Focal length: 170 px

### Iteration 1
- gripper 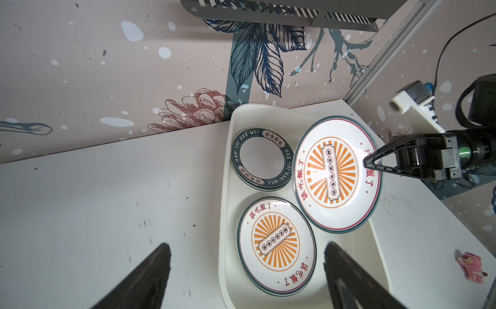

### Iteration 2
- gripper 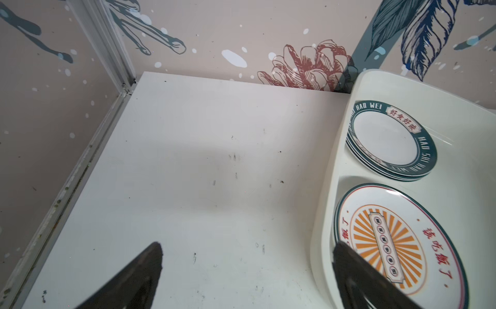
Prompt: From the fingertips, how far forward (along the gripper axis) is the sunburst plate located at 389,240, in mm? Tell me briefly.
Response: 119 millimetres forward.

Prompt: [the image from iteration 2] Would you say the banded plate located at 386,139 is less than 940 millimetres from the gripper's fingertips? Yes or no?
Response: yes

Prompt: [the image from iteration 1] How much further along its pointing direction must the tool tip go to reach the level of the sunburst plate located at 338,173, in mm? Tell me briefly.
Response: About 190 millimetres.

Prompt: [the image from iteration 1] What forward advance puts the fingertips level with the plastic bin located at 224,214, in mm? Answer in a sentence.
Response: That'd be 173 millimetres.

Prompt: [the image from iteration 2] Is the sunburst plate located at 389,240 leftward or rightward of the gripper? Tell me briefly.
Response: Right, as far as I can tell.

